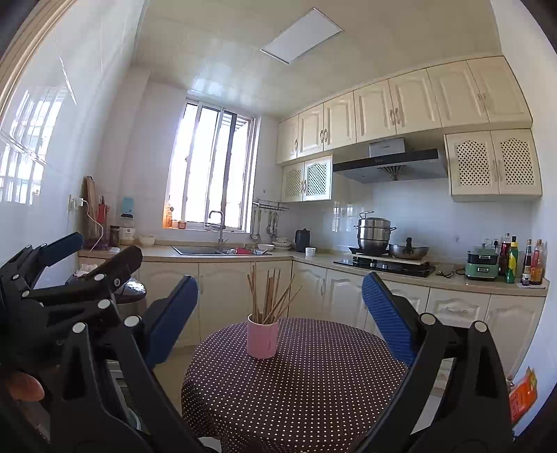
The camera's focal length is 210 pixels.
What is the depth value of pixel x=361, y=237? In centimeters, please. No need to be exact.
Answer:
169 cm
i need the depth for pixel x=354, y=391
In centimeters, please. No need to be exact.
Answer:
34 cm
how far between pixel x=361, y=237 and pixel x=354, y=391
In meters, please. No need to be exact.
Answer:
1.46 m
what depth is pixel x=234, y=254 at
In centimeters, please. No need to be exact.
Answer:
174 cm
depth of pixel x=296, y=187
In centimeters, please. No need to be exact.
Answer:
250 cm
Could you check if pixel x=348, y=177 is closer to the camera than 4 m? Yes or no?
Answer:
yes
